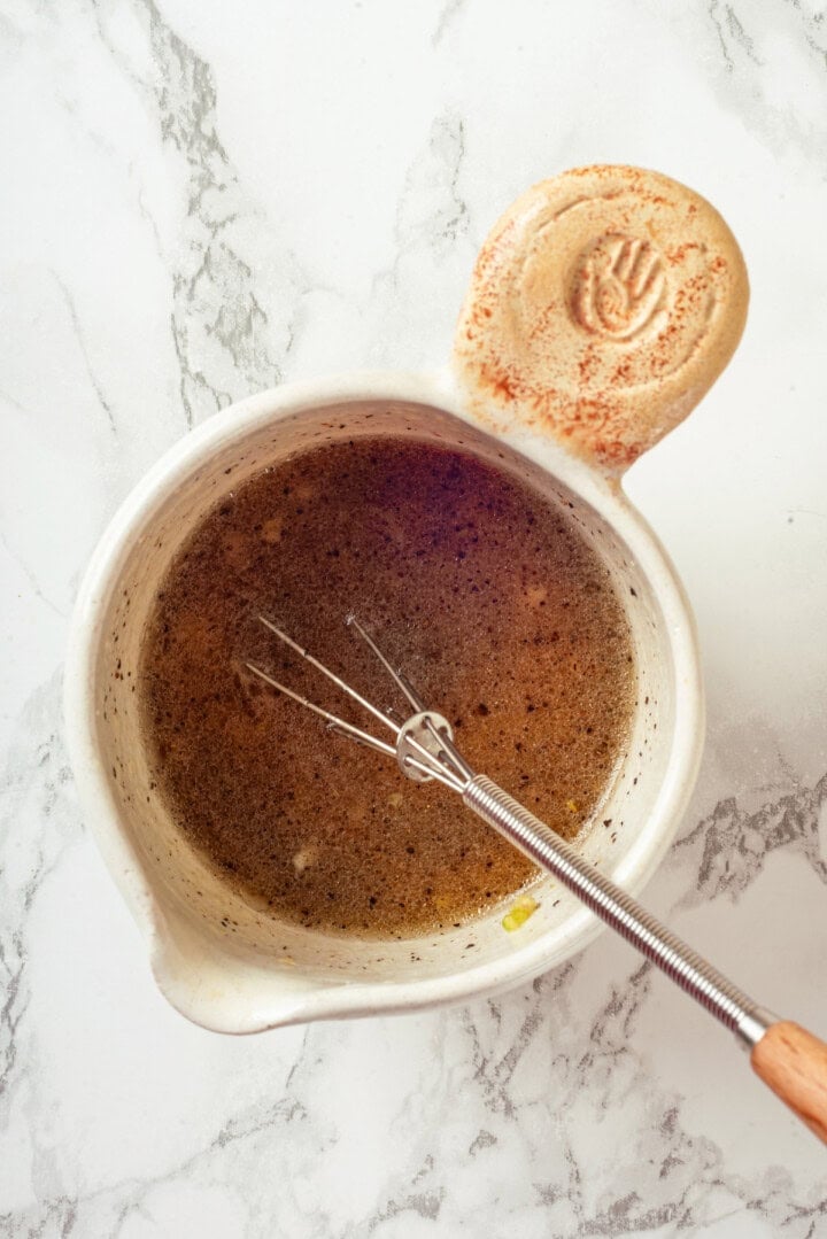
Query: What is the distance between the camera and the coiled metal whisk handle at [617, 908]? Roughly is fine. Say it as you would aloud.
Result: three hundred thirteen millimetres
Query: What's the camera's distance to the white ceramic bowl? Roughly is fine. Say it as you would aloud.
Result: three hundred seventy-eight millimetres
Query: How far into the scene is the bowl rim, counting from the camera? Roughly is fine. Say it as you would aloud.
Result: three hundred fifty-three millimetres
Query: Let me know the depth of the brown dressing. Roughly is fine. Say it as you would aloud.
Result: four hundred three millimetres
